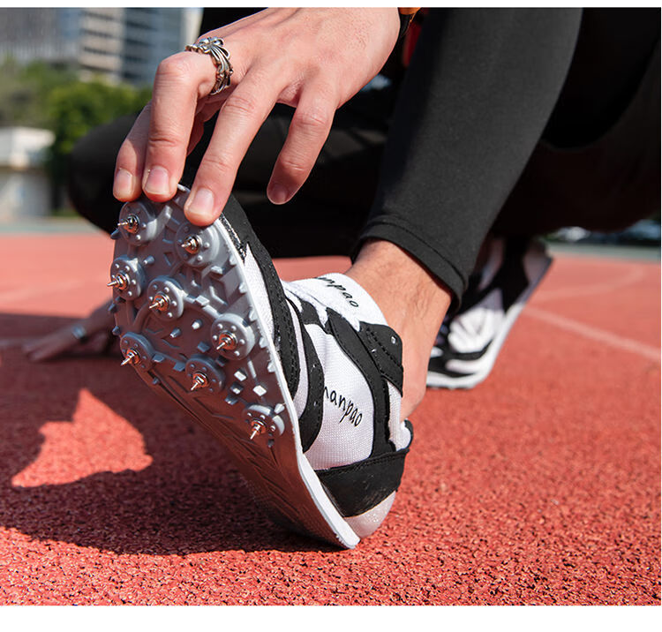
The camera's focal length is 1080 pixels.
Prompt: Which lies at a shorter distance from the camera: the surface at x=471, y=497 or the silver ring at x=217, y=59?
Response: the silver ring at x=217, y=59

Prompt: How far away does the gray rubber outsole at x=224, y=372 sit from the point where this was shot, in m?
Response: ~0.497 m

Prompt: So which is further, the surface at x=77, y=500 or the surface at x=251, y=74?
Response: the surface at x=77, y=500

Prompt: Tell me the distance from the camera to the white and black sneaker at x=267, y=366. (in m)
Response: ~0.492 m

Prompt: What's the depth of the surface at x=351, y=414 in this frame, in m?
Response: ~0.542 m

Prompt: The silver ring at x=217, y=59 is how far from the white and black sneaker at x=267, y=366, in m?
Response: ~0.141 m

